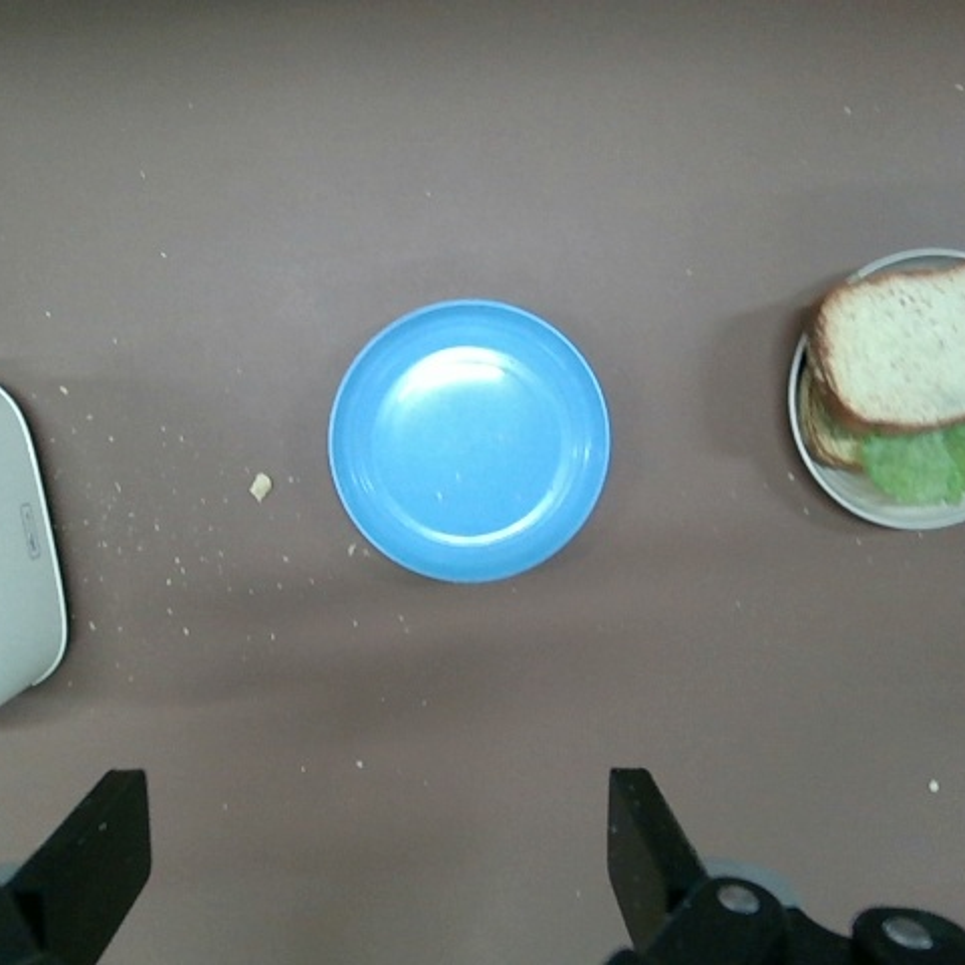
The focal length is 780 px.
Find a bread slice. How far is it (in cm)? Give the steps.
Position in the image: (917, 352)
Edges: (907, 272), (931, 427)
Size in the image = sqrt((931 - 907)^2 + (427 - 272)^2) = 157 px
Real size: about 10.7 cm
Depth = focal length * real size / size in the image = 780 * 10.7 / 157 = 53.2 cm
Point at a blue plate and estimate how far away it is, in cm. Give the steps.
Position in the image: (471, 441)
Edges: (469, 300), (469, 582)
Size in the image = 582 - 300 = 282 px
Real size: about 20.1 cm
Depth = focal length * real size / size in the image = 780 * 20.1 / 282 = 55.6 cm
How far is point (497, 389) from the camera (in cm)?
56.1
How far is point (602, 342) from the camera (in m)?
0.568
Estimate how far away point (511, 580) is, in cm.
58.7
